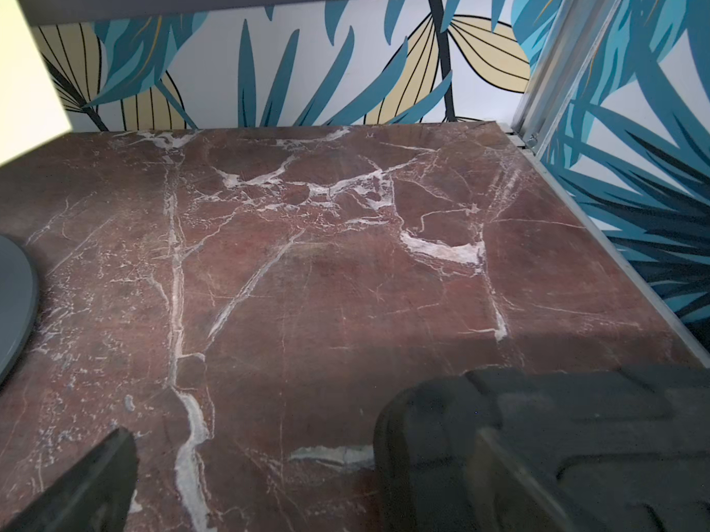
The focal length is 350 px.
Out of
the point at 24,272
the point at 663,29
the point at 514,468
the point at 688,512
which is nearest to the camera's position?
the point at 514,468

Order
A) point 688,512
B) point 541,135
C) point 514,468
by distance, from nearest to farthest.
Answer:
point 514,468, point 688,512, point 541,135

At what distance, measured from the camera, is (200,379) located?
197mm

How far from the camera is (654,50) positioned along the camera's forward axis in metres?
0.338

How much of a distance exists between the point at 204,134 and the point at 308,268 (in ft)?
0.724

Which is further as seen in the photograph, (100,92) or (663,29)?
(100,92)

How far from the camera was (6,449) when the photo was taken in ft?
0.519

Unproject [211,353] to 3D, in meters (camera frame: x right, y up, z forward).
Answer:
(-0.090, -0.051, 0.207)

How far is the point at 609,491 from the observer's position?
11.8 cm

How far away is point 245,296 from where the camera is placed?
0.237m

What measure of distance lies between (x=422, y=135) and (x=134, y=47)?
328 millimetres

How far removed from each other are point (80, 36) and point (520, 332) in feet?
1.567

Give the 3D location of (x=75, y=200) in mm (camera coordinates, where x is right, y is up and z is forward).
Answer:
(-254, 55, 276)

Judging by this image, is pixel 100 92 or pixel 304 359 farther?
pixel 100 92

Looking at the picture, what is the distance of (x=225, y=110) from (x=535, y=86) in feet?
1.209

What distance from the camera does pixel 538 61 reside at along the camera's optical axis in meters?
0.426

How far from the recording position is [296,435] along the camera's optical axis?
18.7cm

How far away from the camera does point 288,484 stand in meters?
0.172

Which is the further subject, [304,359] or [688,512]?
[304,359]

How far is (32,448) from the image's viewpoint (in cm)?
16.1

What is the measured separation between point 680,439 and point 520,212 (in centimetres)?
22.2

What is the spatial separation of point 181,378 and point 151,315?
51 millimetres

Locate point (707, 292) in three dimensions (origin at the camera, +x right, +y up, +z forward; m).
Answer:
(0.267, -0.018, 0.316)
